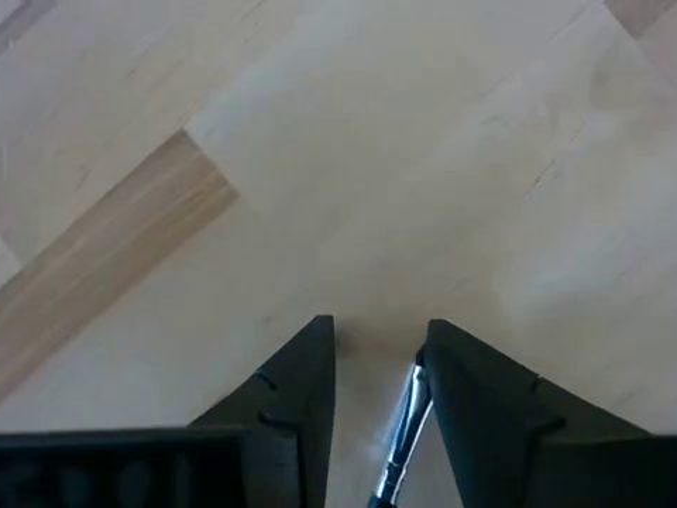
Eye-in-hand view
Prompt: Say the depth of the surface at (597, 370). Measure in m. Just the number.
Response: 0.103

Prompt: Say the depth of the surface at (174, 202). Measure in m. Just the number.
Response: 0.107

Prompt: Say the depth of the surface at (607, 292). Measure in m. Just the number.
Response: 0.102

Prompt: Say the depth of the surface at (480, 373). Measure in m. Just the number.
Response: 0.076

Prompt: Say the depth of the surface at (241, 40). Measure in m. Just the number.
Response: 0.105

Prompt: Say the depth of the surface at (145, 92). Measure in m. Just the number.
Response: 0.107

